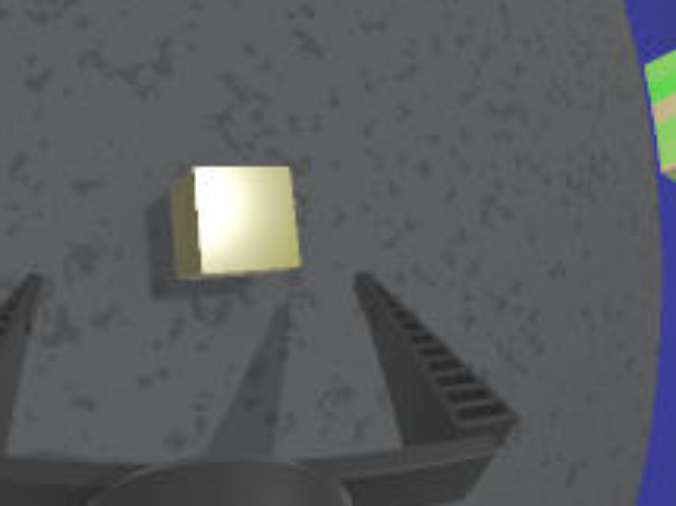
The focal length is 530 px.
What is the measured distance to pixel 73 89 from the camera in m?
0.180

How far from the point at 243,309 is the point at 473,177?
0.145 m

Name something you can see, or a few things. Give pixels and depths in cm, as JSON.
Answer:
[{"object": "cube", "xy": [234, 221], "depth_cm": 17.1}]

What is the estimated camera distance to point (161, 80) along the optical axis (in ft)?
0.652

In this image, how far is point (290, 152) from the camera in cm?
22.5

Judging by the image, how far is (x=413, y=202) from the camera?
0.256 meters

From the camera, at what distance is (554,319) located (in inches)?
12.02

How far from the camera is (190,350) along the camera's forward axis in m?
0.194

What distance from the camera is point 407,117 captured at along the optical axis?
262 millimetres

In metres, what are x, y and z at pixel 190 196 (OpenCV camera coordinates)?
(-0.049, -0.019, 0.172)

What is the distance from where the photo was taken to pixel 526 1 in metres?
0.342

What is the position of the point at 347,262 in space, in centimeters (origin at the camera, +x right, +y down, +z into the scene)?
(0.4, 0.4, 23.3)
